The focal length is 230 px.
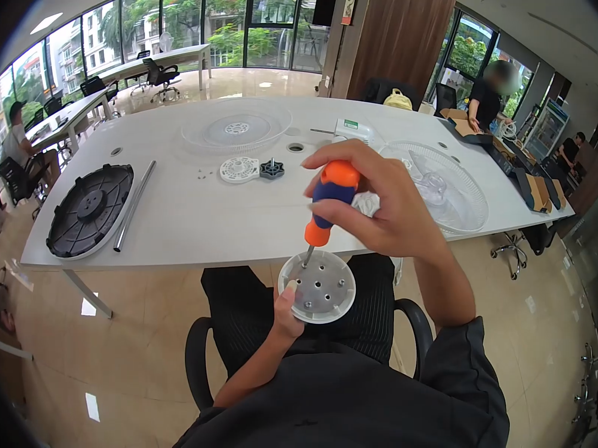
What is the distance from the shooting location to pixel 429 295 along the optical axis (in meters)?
0.27

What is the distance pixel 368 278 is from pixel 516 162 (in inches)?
69.80

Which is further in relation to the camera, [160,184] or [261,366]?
[160,184]

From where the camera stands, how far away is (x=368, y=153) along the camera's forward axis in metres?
0.15

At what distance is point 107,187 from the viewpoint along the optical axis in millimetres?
597

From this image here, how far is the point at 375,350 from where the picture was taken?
48.5cm

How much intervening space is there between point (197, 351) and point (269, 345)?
257mm

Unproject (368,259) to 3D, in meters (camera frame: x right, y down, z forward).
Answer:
(0.208, 0.107, 0.667)

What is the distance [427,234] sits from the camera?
180 mm

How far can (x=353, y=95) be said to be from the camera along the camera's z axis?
202.6 cm

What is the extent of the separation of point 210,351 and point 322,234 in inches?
17.72

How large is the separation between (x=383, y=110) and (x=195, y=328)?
1.46 m

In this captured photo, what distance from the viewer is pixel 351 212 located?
0.17 meters

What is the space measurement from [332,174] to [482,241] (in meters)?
2.40

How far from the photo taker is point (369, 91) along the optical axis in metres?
1.34

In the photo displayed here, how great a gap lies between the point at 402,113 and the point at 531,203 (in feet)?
3.31

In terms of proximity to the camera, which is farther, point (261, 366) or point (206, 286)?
point (206, 286)

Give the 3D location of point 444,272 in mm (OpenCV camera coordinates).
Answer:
(160, 54, 214)

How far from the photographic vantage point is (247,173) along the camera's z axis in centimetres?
66.5

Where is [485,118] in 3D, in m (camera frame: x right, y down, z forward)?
(1.562, -0.910, 1.304)
